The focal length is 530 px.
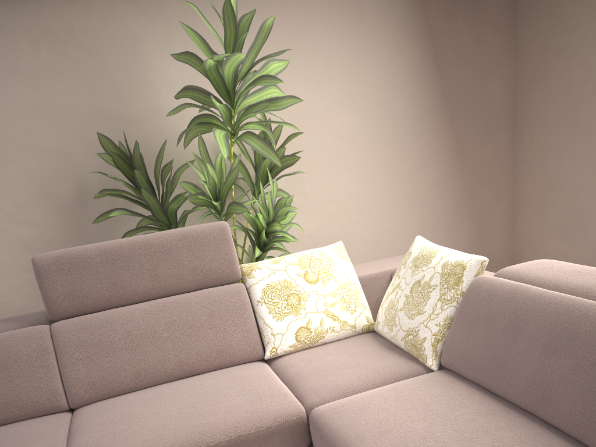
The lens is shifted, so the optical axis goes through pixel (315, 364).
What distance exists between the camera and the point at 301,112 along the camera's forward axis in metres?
3.05

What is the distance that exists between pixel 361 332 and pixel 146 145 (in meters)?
1.60

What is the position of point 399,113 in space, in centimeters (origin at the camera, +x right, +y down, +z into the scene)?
(52, -155, 325)

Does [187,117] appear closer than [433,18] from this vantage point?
Yes

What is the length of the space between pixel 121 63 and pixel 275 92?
0.85 meters

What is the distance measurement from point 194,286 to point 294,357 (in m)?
0.52

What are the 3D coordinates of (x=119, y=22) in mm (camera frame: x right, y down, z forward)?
(-976, -1699, 2624)

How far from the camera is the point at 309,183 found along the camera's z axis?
3.20 metres

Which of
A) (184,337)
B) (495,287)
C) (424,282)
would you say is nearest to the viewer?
(495,287)

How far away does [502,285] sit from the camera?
1711mm

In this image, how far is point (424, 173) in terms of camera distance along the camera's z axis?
3.43 m

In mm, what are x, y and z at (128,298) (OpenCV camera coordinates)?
(-757, -268, 2137)

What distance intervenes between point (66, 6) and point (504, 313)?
2534 mm

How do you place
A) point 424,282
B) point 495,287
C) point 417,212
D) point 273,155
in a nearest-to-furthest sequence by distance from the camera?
point 495,287, point 424,282, point 273,155, point 417,212

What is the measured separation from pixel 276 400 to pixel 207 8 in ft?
7.23

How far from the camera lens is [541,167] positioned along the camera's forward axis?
341cm

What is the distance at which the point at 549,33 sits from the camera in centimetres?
310

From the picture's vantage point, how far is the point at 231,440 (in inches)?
67.6

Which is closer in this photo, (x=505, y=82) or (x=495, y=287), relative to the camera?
(x=495, y=287)

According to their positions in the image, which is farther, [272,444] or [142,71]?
[142,71]

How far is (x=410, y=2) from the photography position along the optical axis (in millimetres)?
3072

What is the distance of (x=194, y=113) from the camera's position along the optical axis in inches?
113

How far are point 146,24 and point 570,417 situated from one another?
2.72 meters
